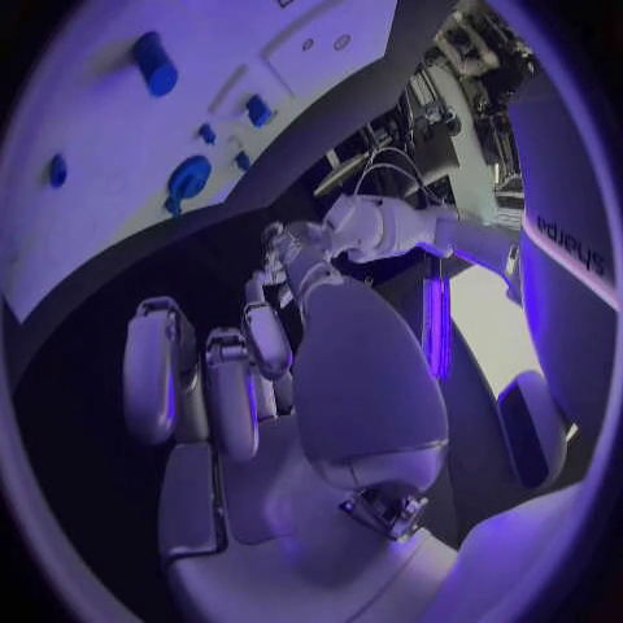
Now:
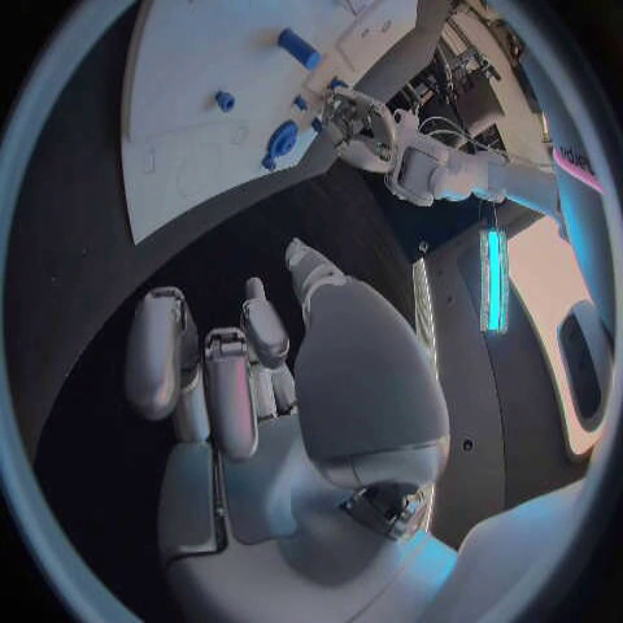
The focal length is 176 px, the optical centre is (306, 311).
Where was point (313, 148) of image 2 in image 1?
[246, 183]
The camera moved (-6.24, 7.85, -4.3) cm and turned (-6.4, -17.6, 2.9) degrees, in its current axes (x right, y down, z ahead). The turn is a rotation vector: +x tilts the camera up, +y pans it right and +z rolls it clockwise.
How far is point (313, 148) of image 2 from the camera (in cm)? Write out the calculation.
Same point in image 1: (246, 183)
Lens distortion: too large to triangulate
Estimated depth ≈ 40.0 cm
